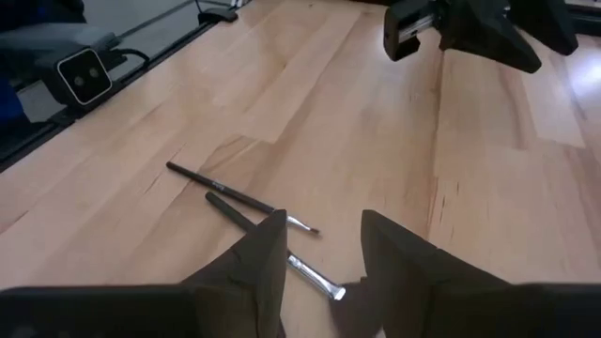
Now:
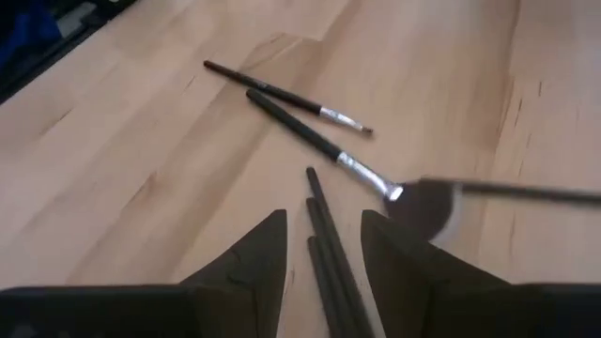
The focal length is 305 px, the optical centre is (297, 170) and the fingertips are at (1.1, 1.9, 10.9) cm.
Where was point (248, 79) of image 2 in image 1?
[207, 181]
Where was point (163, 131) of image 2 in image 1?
[122, 234]
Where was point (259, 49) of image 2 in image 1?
[219, 150]
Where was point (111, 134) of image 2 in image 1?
[68, 237]
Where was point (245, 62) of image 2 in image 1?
[205, 164]
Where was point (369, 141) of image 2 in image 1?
[316, 240]
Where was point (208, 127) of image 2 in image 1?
[166, 229]
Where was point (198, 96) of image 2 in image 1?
[159, 196]
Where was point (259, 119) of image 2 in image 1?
[216, 222]
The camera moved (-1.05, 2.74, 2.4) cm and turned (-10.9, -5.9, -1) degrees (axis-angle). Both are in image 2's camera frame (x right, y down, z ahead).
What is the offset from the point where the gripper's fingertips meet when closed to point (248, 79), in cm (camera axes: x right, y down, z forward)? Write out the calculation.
Match in image 1: (207, 181)
Lens distortion: small
With the camera's turn undone = (207, 181) rotated by (10.9, 5.9, 1) degrees = (240, 122)
Shift in y = 122 − 79 = 43 px
Pixels from centre = 122 − 170 = -48 px
Depth = (focal length × move down − pixels from centre × move ahead) / shift = (305 × 2.74 − (-48) × 2.4) / 43 = (835.7 − (-115.2)) / 43 = 950.9 / 43 = 22.1 cm
Right of the camera = (x − centre x) × depth / focal length = (248 − 297) × 22.1 / 305 = -3.6 cm
Down from the camera = (y − centre y) × depth / focal length = (79 − 170) × 22.1 / 305 = -6.6 cm
From the fingertips = (right, down, depth) − fingertips = (-3.6, -6.6, 22.1) − (1.1, 1.9, 10.9) = (-4.7, -8.5, 11.2) cm
Is that point where the fingertips would close? no
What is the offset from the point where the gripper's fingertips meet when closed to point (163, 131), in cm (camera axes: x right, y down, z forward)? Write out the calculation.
Match in image 1: (122, 234)
Lens distortion: small
With the camera's turn undone = (122, 234) rotated by (10.9, 5.9, 1) degrees = (164, 171)
Shift in y = 171 − 131 = 40 px
Pixels from centre = 171 − 170 = 1 px
Depth = (focal length × move down − pixels from centre × move ahead) / shift = (305 × 2.74 − 1 × 2.4) / 40 = (835.7 − 2.4) / 40 = 833.3 / 40 = 20.8 cm
Right of the camera = (x − centre x) × depth / focal length = (163 − 297) × 20.8 / 305 = -9.1 cm
Down from the camera = (y − centre y) × depth / focal length = (131 − 170) × 20.8 / 305 = -2.7 cm
From the fingertips = (right, down, depth) − fingertips = (-9.1, -2.7, 20.8) − (1.1, 1.9, 10.9) = (-10.2, -4.6, 9.9) cm
Is that point where the fingertips would close? no
